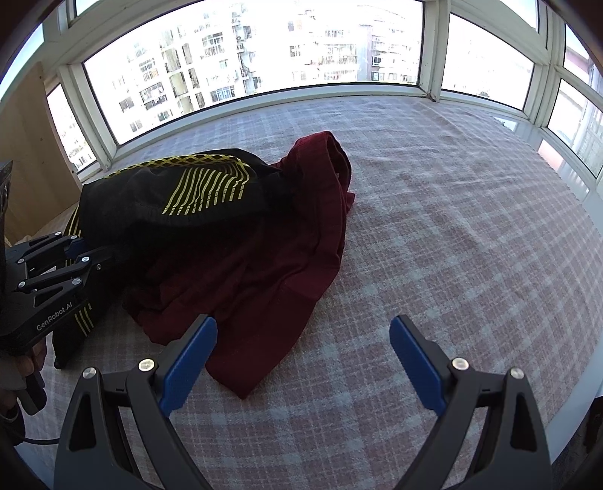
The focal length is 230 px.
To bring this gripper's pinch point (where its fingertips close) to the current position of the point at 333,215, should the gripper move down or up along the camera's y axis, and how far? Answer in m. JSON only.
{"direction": "up", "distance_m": 0.065}

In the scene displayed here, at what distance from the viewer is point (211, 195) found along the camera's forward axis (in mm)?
172

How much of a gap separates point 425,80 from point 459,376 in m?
0.694

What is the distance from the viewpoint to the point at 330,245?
0.592 ft

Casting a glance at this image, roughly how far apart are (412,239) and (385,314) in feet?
0.271

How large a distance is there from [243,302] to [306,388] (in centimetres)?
8.1

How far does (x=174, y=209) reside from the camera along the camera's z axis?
162 millimetres

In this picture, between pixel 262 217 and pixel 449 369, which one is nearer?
pixel 449 369

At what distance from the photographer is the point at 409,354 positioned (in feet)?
0.274

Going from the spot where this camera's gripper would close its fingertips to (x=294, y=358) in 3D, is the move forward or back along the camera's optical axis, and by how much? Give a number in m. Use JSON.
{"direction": "forward", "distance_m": 0.028}

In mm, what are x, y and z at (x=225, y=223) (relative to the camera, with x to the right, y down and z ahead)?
(-61, -22, 175)

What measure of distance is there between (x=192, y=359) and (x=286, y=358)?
0.091 meters

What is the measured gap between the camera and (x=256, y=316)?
166 millimetres

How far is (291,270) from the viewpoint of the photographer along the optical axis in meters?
0.183

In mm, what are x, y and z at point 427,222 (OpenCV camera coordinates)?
(130, -30, 218)

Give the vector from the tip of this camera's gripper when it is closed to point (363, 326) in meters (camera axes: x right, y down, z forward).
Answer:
(0.045, 0.021, 0.038)

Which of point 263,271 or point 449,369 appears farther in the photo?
point 263,271

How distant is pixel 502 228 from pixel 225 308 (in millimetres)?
315

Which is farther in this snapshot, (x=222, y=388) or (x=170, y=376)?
(x=222, y=388)

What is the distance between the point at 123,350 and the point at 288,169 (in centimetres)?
23.8

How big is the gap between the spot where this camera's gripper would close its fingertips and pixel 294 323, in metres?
0.033

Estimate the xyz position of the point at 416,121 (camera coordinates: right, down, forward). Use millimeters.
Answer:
(224, -256, 367)

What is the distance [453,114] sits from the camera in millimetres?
408

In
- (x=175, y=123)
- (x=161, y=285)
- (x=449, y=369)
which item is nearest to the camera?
(x=449, y=369)

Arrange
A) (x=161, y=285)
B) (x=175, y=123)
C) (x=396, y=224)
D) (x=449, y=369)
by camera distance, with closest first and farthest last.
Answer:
1. (x=449, y=369)
2. (x=161, y=285)
3. (x=396, y=224)
4. (x=175, y=123)

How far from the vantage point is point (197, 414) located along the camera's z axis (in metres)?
0.133

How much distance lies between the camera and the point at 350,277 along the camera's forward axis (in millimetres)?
192
